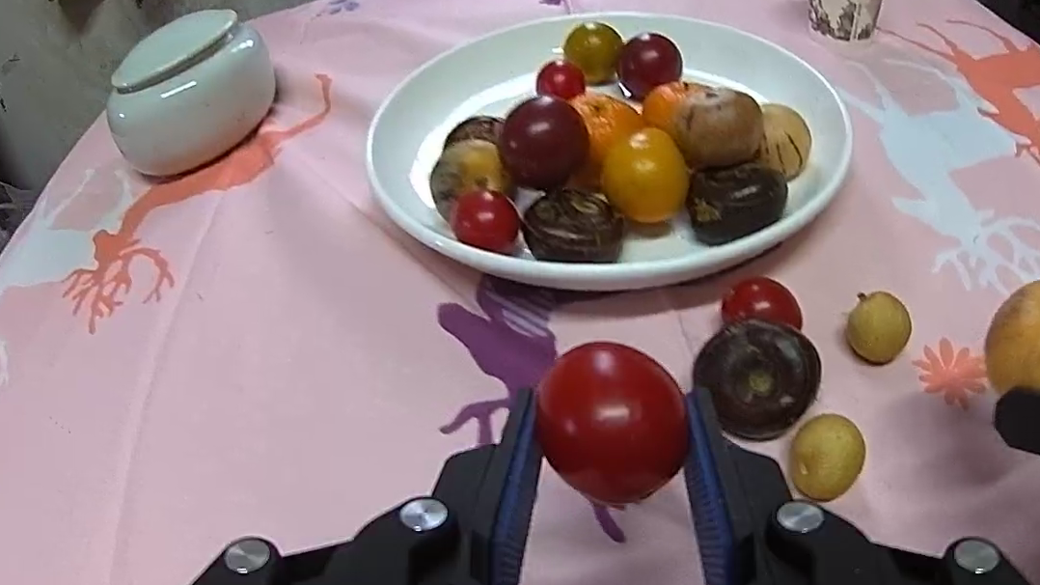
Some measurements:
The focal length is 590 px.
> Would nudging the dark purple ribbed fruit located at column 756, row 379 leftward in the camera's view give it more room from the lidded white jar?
no
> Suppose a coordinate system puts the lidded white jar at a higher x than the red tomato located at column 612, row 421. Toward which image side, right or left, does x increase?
left
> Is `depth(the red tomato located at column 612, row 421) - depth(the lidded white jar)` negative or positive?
negative
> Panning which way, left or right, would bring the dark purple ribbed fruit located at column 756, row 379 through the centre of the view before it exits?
right
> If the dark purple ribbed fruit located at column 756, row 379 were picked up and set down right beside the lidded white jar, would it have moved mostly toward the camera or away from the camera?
away from the camera
